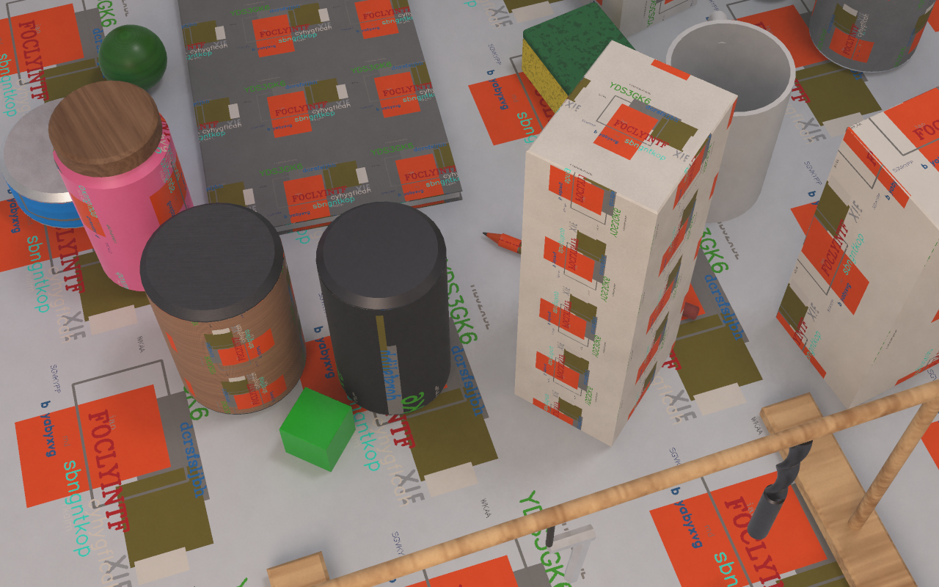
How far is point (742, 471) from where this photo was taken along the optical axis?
2.308 ft

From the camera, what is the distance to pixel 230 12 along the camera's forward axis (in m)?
0.88

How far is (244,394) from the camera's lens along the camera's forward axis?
70.1 cm

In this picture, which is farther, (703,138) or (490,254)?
(490,254)

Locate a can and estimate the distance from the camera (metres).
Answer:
(225, 306), 0.634 metres

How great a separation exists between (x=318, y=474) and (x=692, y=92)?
300mm

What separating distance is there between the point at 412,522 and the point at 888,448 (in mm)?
269

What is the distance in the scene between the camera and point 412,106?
0.83m

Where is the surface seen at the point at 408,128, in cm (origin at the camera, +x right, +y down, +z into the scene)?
(-4.0, -10.7, 82.5)

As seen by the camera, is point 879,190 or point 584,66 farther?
point 584,66

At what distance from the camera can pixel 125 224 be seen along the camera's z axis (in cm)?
70.6

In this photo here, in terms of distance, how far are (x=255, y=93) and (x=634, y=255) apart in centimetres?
37.6

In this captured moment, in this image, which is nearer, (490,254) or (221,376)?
(221,376)

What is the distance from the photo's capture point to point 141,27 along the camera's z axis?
2.738ft

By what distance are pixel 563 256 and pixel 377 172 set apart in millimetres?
246

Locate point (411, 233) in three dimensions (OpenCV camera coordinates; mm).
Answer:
(-30, -30, 643)

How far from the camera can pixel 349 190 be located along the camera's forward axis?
798mm

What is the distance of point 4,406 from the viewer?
72.9 centimetres
